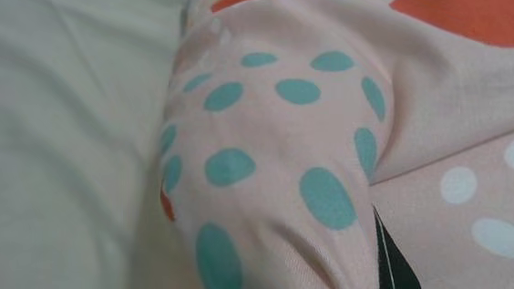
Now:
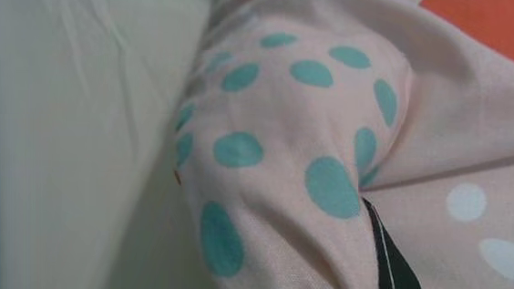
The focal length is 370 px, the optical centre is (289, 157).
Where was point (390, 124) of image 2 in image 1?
moved
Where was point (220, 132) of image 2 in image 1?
moved
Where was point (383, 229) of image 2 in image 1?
on the gripper
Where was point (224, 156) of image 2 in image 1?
moved
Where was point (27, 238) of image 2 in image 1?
out of view
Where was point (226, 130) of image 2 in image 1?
moved
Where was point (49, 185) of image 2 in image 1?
out of view
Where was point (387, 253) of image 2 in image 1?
on the gripper
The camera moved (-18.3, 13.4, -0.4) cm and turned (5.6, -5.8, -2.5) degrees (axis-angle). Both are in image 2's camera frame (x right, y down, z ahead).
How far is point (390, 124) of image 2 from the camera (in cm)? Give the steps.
Match in image 1: it moved, so can't triangulate
Estimated depth ≈ 10.1 cm
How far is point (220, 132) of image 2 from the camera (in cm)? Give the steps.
Match in image 1: it moved, so can't triangulate
Estimated depth ≈ 8.0 cm
